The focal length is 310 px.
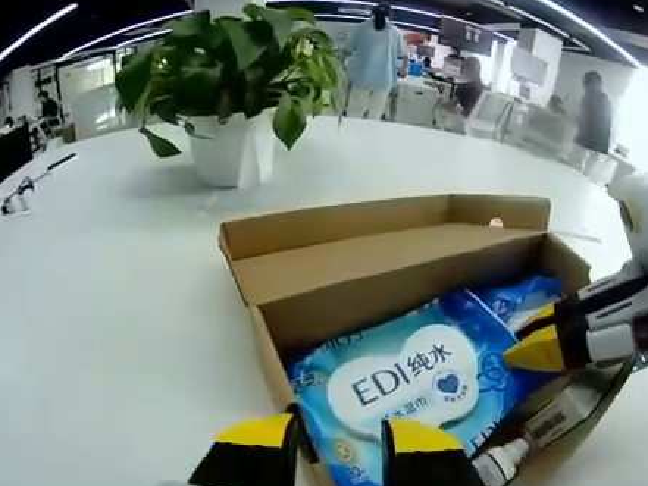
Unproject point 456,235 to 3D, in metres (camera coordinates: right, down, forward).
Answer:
(0.135, -0.009, 0.297)

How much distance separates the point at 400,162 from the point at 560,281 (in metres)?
0.447

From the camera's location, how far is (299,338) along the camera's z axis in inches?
7.67

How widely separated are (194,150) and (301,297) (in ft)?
1.245

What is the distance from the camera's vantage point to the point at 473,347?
19.9cm

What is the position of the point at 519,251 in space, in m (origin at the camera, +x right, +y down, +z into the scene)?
(0.181, 0.004, 0.248)

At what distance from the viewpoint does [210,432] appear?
180 mm

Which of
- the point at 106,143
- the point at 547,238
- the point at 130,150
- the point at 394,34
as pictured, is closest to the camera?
the point at 547,238

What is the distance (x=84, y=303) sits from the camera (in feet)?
0.885

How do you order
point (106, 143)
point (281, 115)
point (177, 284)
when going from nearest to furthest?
point (177, 284) < point (281, 115) < point (106, 143)

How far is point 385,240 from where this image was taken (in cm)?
31.6

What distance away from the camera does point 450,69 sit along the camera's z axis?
253.2cm

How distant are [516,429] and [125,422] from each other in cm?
29.9

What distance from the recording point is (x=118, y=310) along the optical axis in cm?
26.7

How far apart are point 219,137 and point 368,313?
345mm

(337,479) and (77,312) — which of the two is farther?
(77,312)

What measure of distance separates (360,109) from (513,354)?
269.6cm

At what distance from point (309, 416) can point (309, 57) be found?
450 millimetres

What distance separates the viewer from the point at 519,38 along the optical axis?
3823 mm

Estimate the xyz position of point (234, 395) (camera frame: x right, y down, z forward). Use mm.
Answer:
(-70, 114, 207)

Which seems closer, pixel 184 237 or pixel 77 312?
pixel 77 312

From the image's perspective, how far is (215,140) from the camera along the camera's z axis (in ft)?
1.386

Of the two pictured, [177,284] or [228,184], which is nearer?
[177,284]
